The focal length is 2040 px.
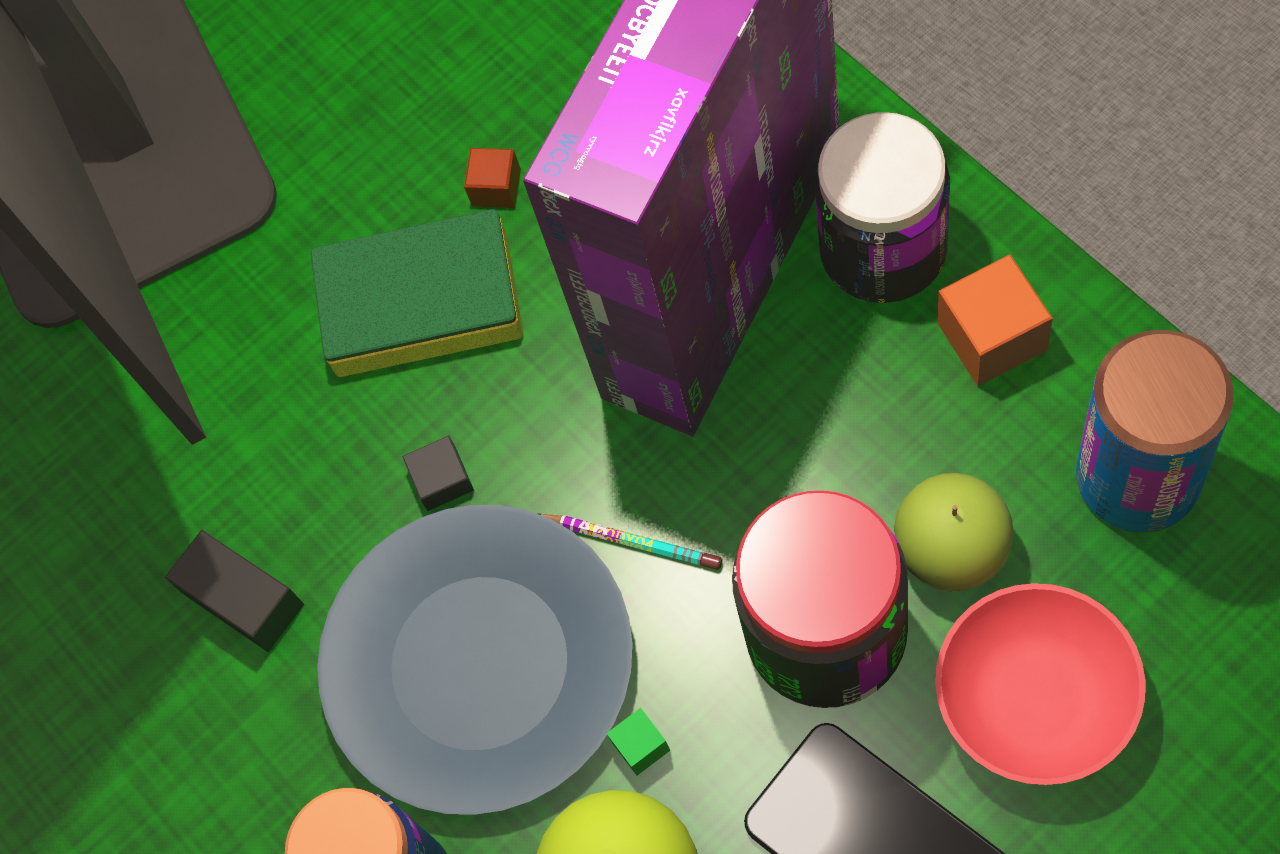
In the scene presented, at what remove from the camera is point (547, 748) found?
1.067m

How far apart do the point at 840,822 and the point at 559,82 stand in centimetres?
47.9

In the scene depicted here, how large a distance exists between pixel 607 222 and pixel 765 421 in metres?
0.251

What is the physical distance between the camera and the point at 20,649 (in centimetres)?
113.6

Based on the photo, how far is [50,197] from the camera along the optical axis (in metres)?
0.910

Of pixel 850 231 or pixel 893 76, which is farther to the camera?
pixel 893 76

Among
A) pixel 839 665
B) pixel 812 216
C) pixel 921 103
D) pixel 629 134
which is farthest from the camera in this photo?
pixel 921 103

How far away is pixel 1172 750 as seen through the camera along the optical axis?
1038mm

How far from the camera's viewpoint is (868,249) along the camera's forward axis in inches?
42.77

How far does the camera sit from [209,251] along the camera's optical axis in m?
1.213

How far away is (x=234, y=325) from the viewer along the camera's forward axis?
1.197 meters

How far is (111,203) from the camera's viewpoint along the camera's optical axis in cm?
122.7

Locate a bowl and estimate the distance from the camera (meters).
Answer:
(1040, 684), 1.055 meters

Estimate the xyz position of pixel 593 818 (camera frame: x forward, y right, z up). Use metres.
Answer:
(0.989, -0.023, -0.190)

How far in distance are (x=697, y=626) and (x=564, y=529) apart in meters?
0.089

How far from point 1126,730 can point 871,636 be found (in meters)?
0.145

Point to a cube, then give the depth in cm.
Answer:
(638,741), 105.1 cm

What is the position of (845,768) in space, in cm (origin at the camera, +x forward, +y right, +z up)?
(104.7, 10.6, -17.6)

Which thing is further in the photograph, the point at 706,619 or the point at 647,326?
the point at 706,619
